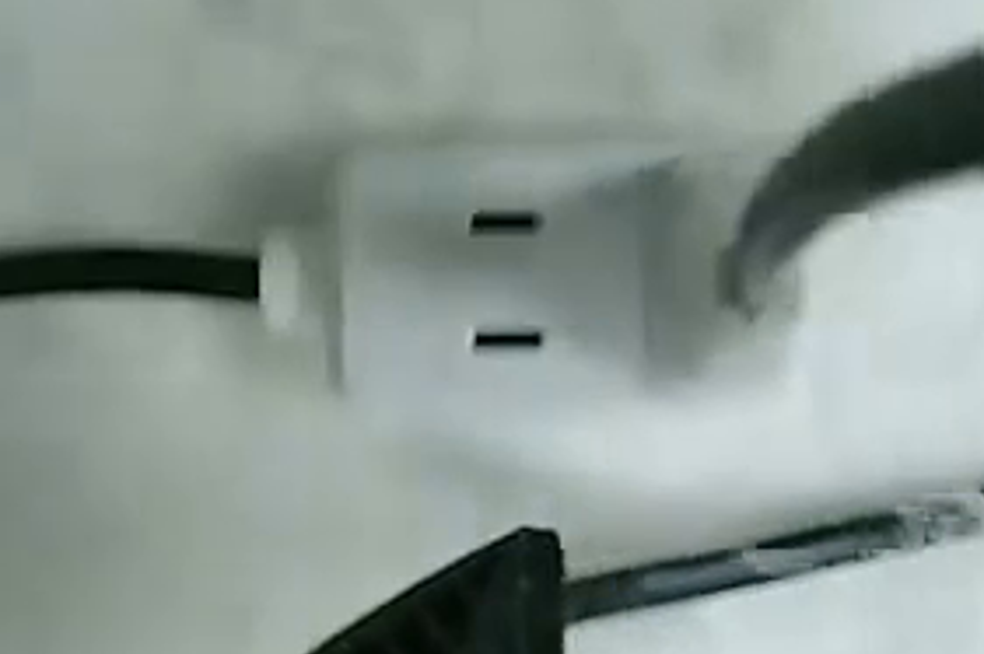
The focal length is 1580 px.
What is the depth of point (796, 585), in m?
0.18
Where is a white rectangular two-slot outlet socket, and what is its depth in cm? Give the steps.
Location: (509, 274)
Edges: (341, 279), (674, 279)
Apparent size = 674 - 341 = 333 px
Physical size ≈ 3.4 cm
Depth = focal length * physical size / apparent size = 1580 * 3.4 / 333 = 16.1 cm
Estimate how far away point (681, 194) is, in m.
0.17
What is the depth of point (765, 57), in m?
0.18
